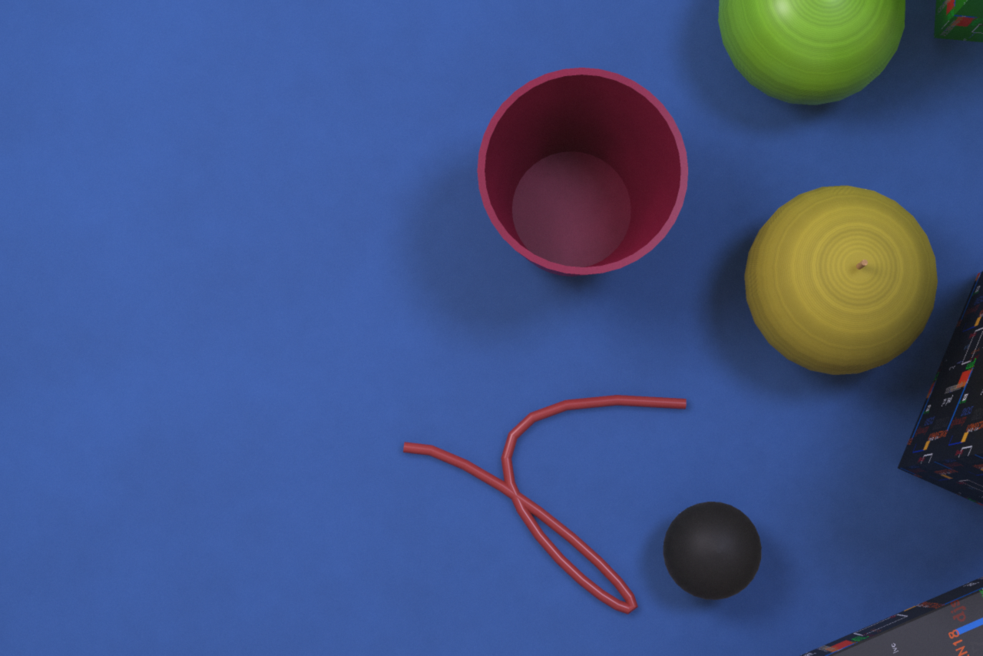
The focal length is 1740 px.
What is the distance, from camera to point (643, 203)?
77.4cm

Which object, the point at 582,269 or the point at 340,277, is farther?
the point at 340,277

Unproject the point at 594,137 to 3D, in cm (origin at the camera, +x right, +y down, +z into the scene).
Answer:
(4.6, -8.6, 77.9)

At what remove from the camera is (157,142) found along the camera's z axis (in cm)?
80.3

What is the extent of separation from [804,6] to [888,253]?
111mm

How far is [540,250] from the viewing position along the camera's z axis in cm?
79.4

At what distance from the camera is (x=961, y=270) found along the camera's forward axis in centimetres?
79.9

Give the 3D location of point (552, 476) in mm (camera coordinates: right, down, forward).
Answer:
(28, 67, 786)

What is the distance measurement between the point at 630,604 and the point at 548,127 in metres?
0.215

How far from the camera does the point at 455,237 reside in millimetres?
799

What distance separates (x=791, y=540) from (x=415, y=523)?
0.557 feet

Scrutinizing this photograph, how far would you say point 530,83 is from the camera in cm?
71.7

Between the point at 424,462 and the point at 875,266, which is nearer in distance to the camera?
the point at 875,266

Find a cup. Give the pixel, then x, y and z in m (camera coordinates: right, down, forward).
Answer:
(582, 171), at (0.042, -0.072, 0.799)

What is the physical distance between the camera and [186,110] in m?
0.805

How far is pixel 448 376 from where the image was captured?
2.596 ft

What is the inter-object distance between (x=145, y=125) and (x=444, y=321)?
0.166m

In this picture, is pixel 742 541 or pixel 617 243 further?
pixel 617 243
